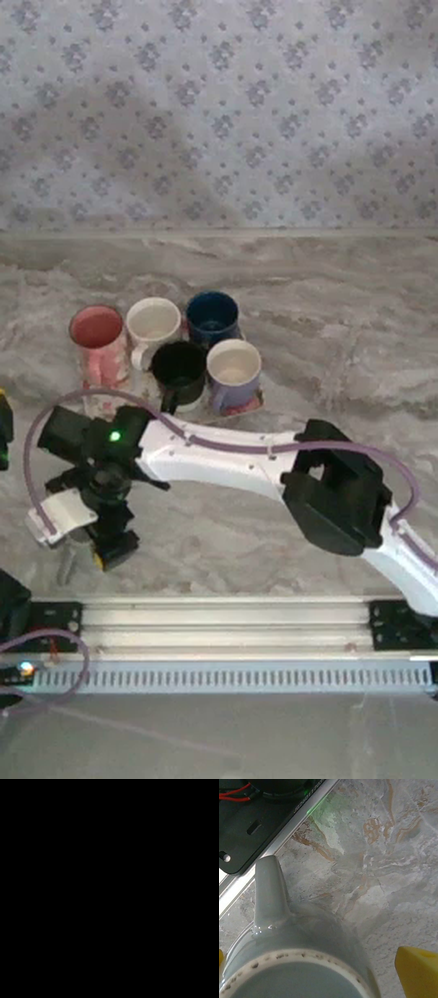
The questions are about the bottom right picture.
Input: In this picture, the black mounting plate at <230, 829> is left of the gripper or right?
Output: Left.
Input: What is the remaining forward travel for the fingers to reach the black mounting plate at <230, 829>? Round it. Don't use digits.
Output: Nine centimetres.
